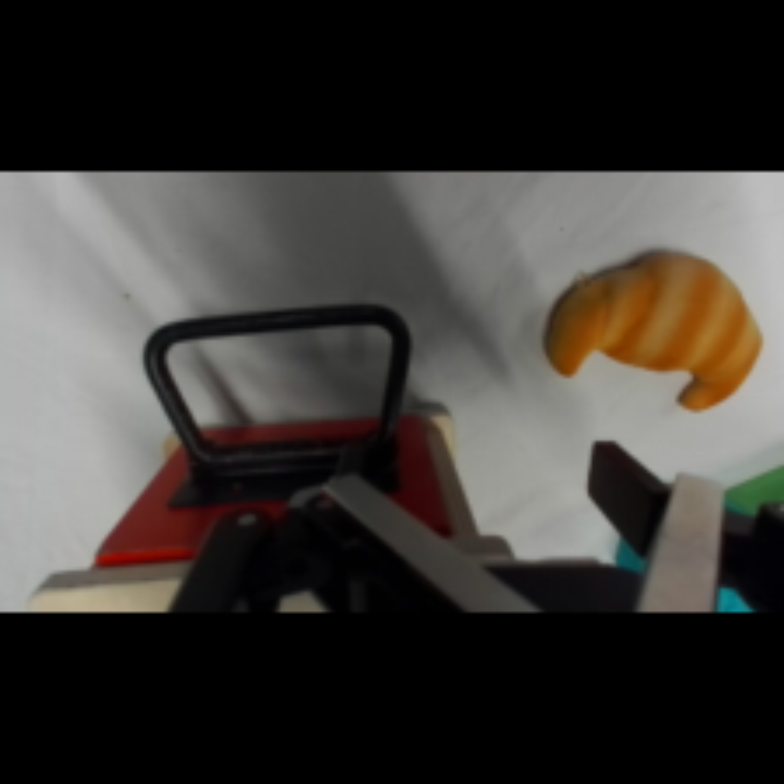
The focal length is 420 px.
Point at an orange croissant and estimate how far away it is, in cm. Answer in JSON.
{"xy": [666, 313], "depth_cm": 19.9}
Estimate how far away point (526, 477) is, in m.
0.259
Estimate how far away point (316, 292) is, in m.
0.207
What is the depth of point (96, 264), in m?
0.194
